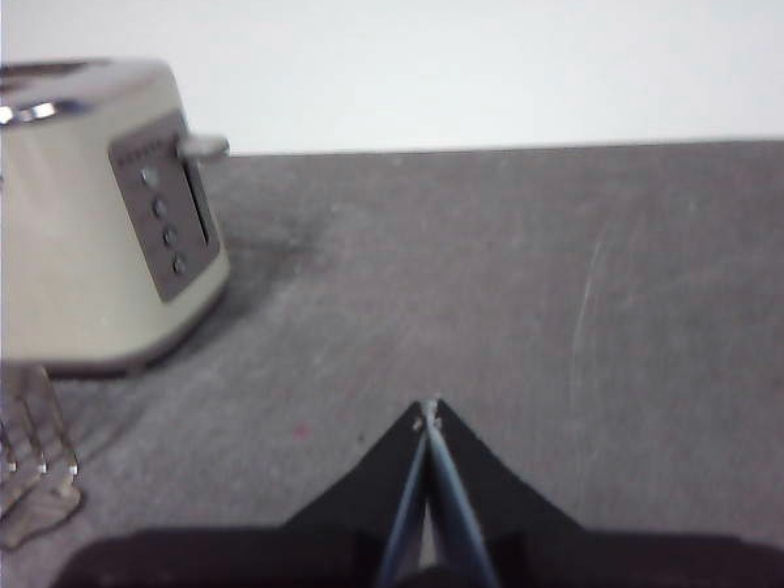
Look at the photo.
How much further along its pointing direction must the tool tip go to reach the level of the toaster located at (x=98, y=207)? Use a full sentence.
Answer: The fingertips would draw level with the toaster located at (x=98, y=207) after a forward move of 0.228 meters.
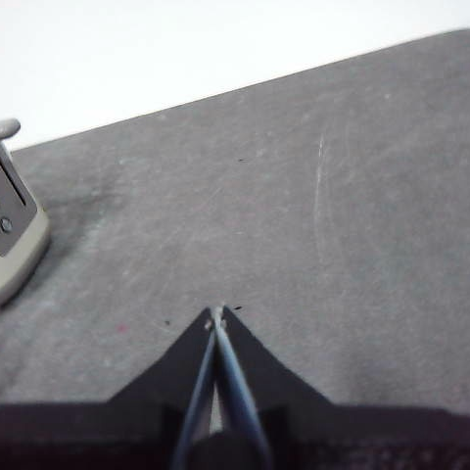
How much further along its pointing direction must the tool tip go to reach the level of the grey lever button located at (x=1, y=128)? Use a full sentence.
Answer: The fingertips would draw level with the grey lever button located at (x=1, y=128) after a forward move of 0.275 meters.
